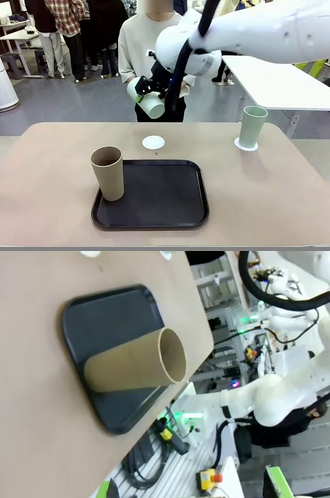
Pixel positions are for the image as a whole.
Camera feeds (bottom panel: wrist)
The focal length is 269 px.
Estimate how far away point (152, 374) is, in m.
0.366
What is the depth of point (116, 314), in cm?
51.4
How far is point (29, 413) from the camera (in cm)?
32.4
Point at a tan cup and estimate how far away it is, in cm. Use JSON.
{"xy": [136, 363], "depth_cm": 36.9}
